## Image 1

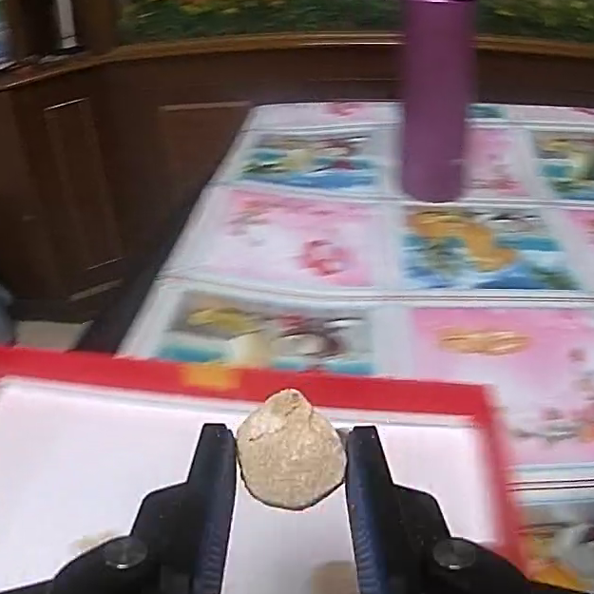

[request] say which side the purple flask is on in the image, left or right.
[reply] Right.
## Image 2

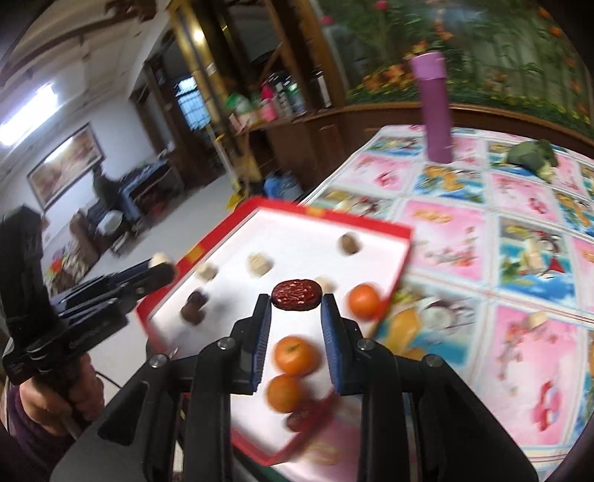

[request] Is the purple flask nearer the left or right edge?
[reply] Right.
